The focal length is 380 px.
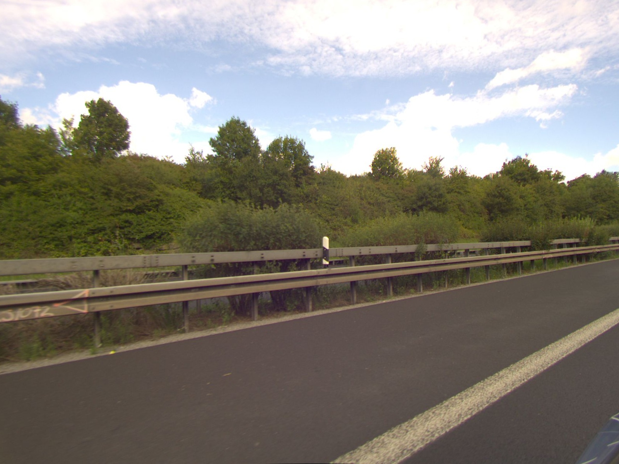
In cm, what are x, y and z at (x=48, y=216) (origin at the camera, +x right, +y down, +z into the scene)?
(-1790, -101, 2661)

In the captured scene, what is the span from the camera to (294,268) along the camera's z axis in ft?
25.6

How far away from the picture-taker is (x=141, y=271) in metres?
7.03

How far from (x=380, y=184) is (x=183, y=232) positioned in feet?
143

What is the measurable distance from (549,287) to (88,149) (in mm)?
35760

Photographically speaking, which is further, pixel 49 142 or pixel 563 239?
pixel 49 142

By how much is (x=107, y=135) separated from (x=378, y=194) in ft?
96.3

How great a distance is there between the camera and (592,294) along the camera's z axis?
8663 mm

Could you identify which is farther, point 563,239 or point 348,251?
point 563,239

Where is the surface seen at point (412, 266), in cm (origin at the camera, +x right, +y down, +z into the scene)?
(263, 86, 976)

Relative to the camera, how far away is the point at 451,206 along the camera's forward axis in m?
47.5

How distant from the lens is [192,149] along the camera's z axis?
133ft

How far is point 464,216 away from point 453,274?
150 feet

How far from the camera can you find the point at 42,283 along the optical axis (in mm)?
5876

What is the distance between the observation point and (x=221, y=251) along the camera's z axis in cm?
662

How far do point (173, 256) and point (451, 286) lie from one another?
26.3 feet

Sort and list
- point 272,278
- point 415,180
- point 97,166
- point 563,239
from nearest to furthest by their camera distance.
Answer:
point 272,278 → point 563,239 → point 97,166 → point 415,180

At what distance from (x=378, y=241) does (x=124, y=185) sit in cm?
2495

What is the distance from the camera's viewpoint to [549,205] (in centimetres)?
6880

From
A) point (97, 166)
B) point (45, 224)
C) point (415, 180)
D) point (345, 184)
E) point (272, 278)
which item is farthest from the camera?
point (415, 180)

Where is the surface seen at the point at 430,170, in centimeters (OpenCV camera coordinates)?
(1881, -917, 5927)

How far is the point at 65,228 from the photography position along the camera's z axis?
27.1 m

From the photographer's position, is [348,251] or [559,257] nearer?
[348,251]
